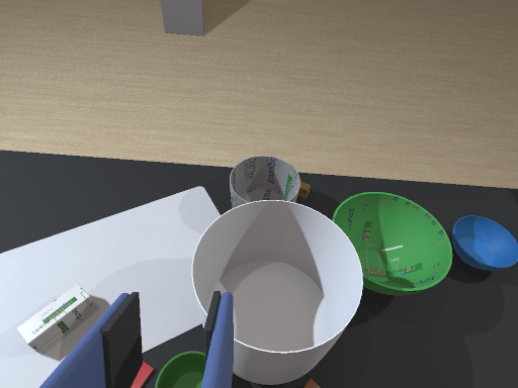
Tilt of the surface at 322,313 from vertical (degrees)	90
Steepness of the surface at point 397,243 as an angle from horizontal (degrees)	50
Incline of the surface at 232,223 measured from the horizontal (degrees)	89
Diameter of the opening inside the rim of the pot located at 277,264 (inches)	7.8
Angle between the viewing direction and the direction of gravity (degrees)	42
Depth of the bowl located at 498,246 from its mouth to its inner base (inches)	1.5
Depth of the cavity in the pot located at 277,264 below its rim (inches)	5.7
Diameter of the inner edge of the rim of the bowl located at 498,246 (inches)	4.0
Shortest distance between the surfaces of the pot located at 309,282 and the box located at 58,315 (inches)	6.1
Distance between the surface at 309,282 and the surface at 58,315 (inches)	14.2
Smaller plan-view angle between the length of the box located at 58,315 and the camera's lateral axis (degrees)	50
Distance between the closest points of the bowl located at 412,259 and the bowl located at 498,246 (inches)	2.2
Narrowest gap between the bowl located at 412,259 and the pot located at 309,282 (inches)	0.4
